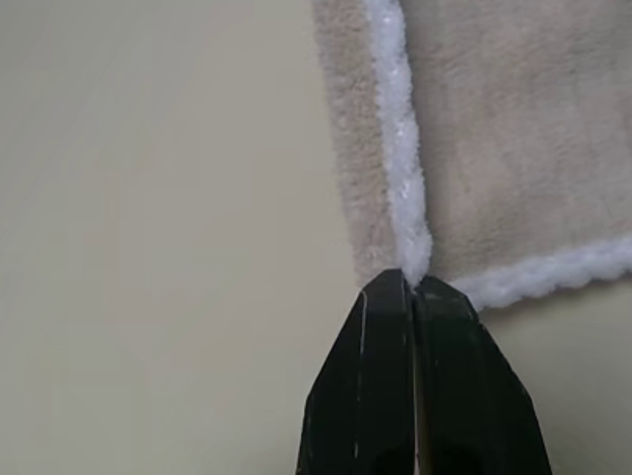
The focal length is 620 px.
Prompt: What's nearer the camera in this picture, the spot at (178, 202) or the spot at (433, 371)? Answer in a sentence.
Response: Out of the spot at (178, 202) and the spot at (433, 371), closest to the camera is the spot at (433, 371).

Prompt: Tell me the distance from the camera to the spot at (5, 122). Answer in a sentence.
Response: The spot at (5, 122) lies at roughly 17.0 cm from the camera.

Prompt: What is the depth value of the spot at (110, 186)? Answer in a sentence.
Response: Looking through the camera, the spot at (110, 186) is about 16.8 cm away.

Prompt: For the log: distance between the spot at (5, 122) and the spot at (110, 186)? Answer in a sentence.
Response: A straight line from the spot at (5, 122) to the spot at (110, 186) would be 3.4 cm long.

Prompt: what depth is the spot at (294, 314) at
Answer in a sentence.
Response: The distance between the lens and the spot at (294, 314) is 16.4 cm.

Prompt: What depth does the camera see the spot at (610, 13) at? Answer in a sentence.
Response: Looking through the camera, the spot at (610, 13) is about 16.5 cm away.

Prompt: If you measured straight from the spot at (178, 202) to the spot at (610, 13) with a ruler, what would you get? Answer in a sentence.
Response: A string stretched from the spot at (178, 202) to the spot at (610, 13) would measure 13.0 cm.

Prompt: is the spot at (237, 175) further away than 7 cm from cam
Response: Yes.

